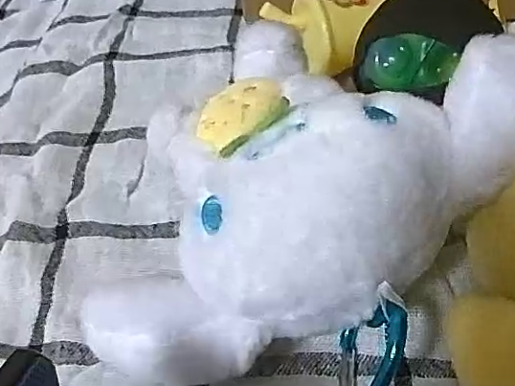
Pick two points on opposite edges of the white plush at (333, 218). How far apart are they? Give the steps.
Real span ≈ 7.9 cm
Endpoints: (210, 98), (406, 288)
Span in the image = √((406 - 210)² + (288 - 98)²) = 273 px
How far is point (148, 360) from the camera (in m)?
0.154
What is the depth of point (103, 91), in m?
0.264
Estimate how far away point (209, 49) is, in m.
0.276
